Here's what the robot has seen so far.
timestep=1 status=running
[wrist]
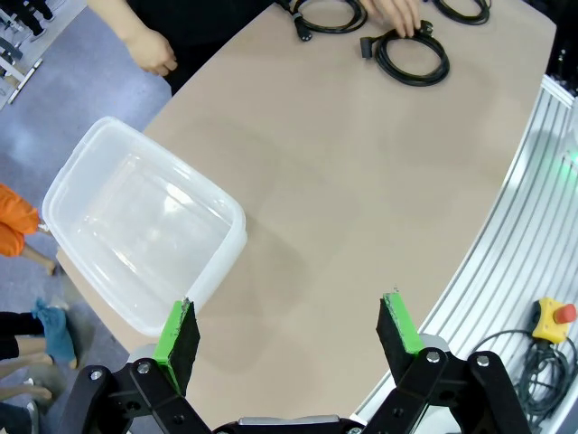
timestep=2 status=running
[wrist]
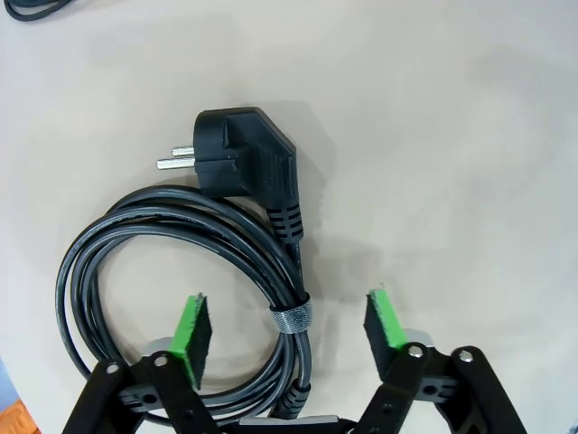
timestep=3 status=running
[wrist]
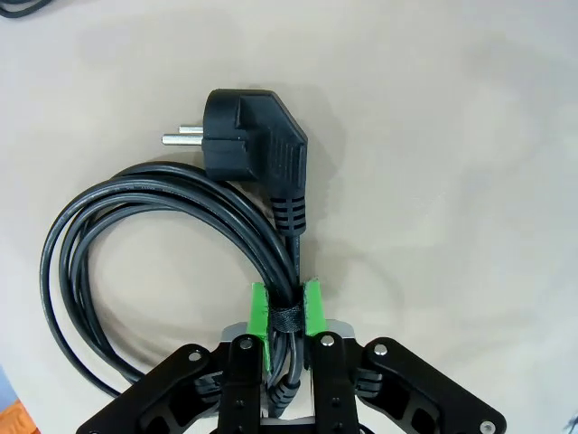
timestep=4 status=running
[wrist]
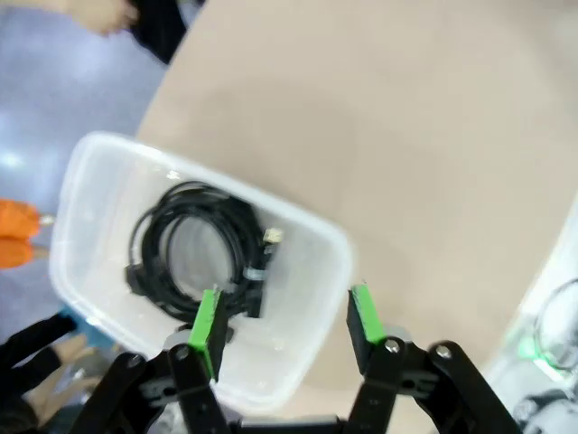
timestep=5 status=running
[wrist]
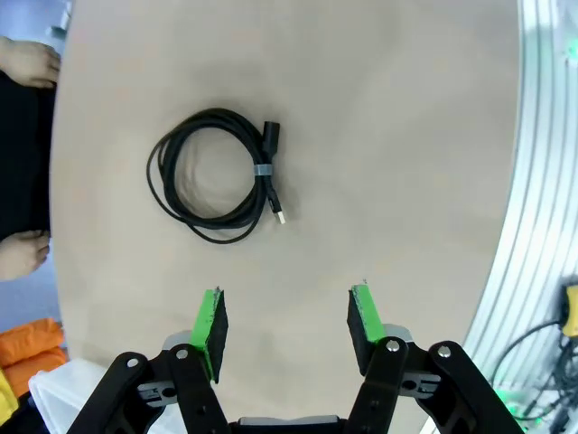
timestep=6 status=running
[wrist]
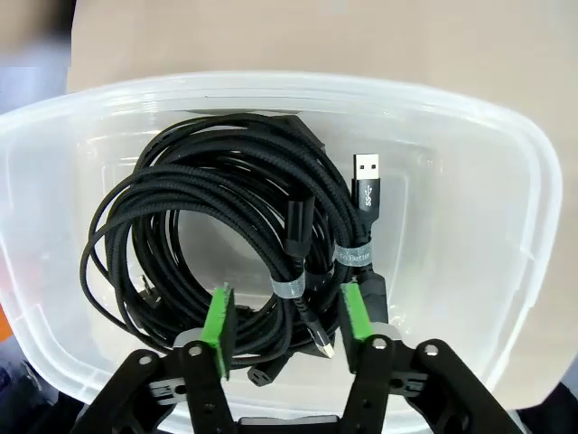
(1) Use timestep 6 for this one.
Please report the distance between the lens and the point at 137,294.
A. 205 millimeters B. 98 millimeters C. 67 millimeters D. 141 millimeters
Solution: A. 205 millimeters
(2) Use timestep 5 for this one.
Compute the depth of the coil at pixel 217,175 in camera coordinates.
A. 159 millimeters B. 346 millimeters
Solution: B. 346 millimeters
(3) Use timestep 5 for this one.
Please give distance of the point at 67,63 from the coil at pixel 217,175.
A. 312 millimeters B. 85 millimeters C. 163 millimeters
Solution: A. 312 millimeters
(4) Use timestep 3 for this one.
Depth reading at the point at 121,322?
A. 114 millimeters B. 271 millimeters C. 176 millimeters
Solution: C. 176 millimeters
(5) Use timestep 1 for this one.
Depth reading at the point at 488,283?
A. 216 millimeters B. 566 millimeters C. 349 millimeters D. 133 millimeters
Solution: B. 566 millimeters
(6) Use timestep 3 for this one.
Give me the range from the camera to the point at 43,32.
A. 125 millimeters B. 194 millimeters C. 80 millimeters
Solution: A. 125 millimeters
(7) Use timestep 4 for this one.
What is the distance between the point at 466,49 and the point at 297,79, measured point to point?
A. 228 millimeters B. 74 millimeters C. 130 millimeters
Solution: A. 228 millimeters
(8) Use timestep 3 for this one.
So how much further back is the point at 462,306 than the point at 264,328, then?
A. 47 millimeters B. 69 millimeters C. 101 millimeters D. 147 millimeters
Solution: A. 47 millimeters
